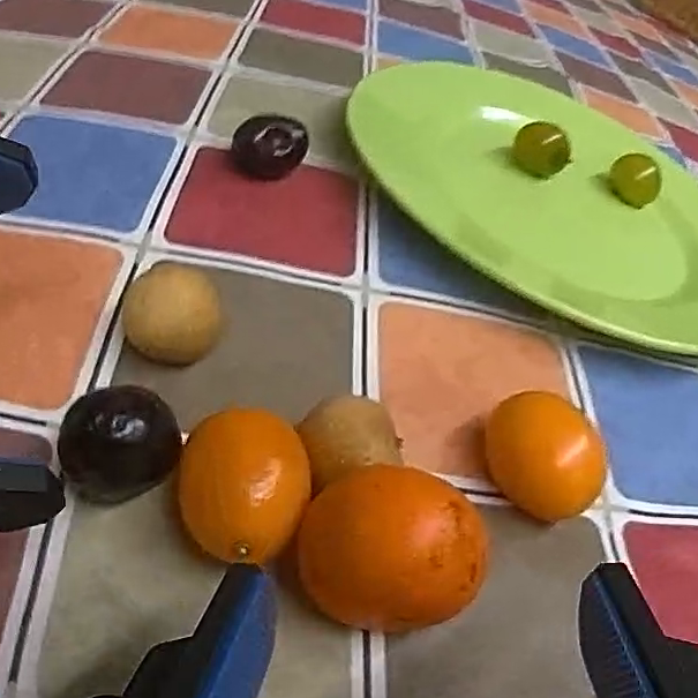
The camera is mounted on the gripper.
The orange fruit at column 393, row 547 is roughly 1.5 inches across.
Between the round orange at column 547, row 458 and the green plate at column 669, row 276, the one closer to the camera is the round orange.
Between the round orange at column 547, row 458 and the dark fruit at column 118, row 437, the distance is 4.2 inches.
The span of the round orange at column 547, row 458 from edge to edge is 1.5 inches.
